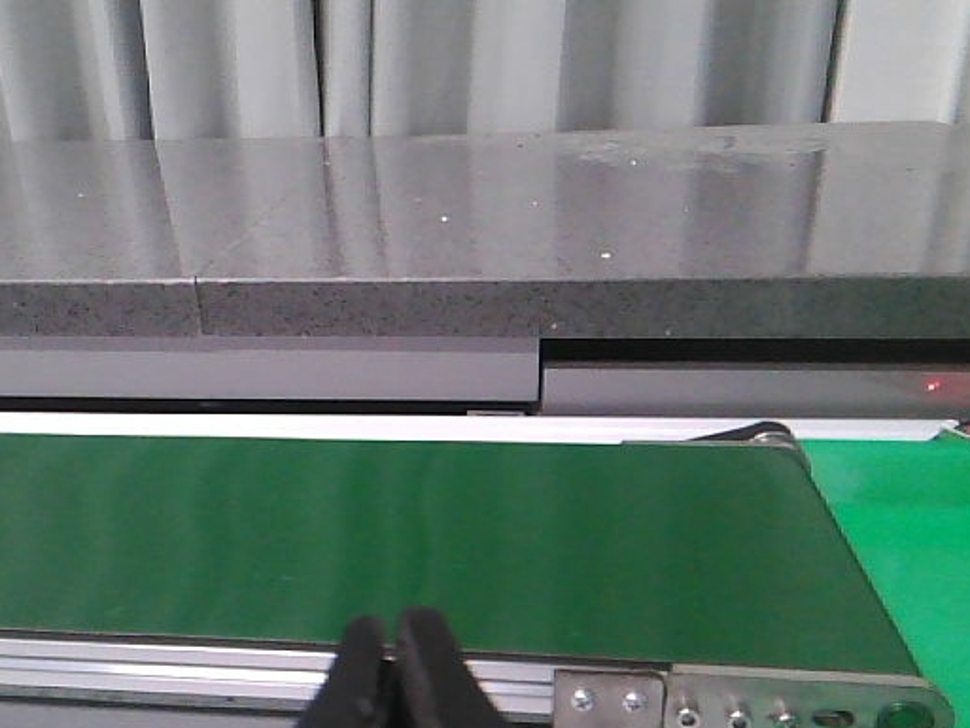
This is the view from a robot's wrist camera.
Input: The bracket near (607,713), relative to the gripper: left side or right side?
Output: right
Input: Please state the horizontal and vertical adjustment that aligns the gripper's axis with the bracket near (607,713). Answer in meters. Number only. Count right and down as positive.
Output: 0.065, 0.114
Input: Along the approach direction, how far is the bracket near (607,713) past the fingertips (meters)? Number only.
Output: 0.146
